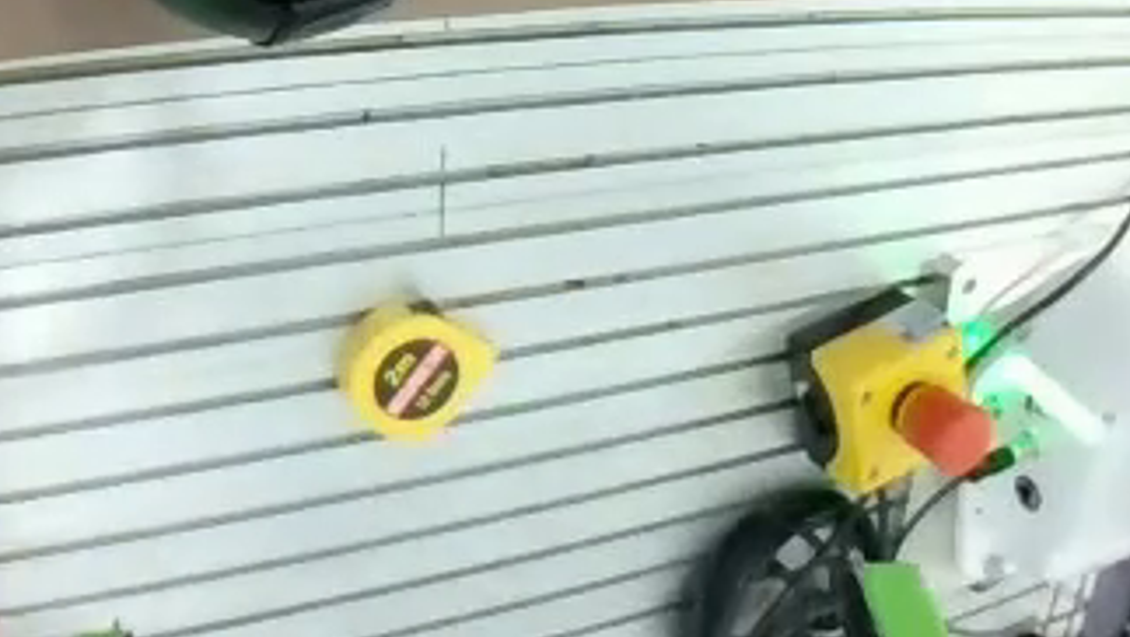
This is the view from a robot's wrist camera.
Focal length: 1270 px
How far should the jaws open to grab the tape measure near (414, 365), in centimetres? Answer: About 5.8 centimetres.
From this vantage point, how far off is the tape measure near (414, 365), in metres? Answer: About 0.550 metres.
